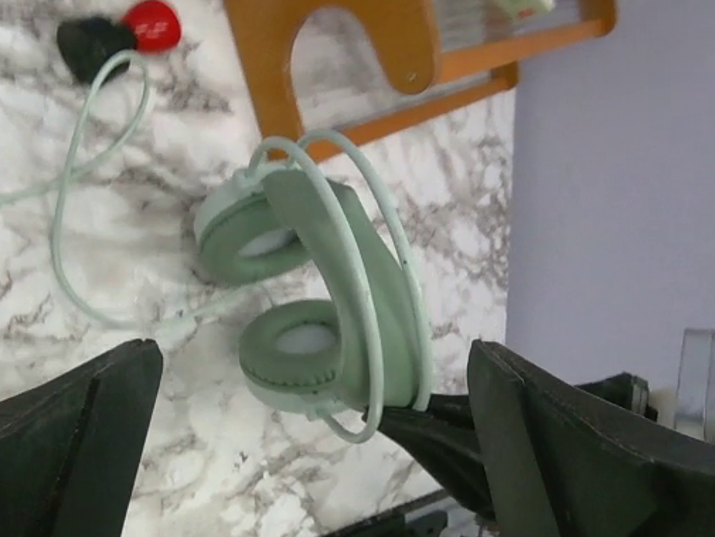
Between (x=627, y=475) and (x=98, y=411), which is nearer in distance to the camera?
(x=627, y=475)

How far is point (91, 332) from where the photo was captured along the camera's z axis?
0.36 m

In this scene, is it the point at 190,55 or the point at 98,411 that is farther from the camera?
the point at 190,55

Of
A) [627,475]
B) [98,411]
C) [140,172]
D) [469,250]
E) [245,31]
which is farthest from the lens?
[469,250]

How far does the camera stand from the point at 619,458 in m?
0.07

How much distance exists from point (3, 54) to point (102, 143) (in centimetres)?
7.4

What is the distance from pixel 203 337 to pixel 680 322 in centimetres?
64.1

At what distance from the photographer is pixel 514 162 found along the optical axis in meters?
0.93

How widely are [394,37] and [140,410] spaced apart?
316mm

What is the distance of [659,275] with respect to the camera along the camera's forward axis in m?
0.78

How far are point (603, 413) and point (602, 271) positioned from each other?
79.5 centimetres

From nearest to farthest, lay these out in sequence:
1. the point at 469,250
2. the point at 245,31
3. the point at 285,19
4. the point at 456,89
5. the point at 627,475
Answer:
the point at 627,475 → the point at 285,19 → the point at 245,31 → the point at 456,89 → the point at 469,250

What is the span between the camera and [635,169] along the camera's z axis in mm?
812

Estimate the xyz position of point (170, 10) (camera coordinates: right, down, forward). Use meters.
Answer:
(-0.127, -0.174, 0.372)

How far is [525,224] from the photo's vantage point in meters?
0.90

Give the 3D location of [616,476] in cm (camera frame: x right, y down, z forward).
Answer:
(3.3, 2.7, 7.1)

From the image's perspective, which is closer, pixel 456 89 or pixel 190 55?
pixel 190 55

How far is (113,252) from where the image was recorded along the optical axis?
373 millimetres

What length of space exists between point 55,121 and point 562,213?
729 millimetres

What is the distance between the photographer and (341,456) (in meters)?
0.56

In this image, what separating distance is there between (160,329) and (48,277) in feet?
0.29

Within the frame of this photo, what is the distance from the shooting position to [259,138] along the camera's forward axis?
477 mm

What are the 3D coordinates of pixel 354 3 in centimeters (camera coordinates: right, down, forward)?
(-0.2, -18.0, 38.1)
